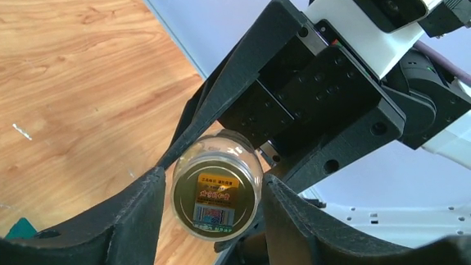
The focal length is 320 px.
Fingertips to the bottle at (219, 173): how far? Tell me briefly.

From the end effector fingertips to the bottle at (219, 173) it is 1.0 cm.

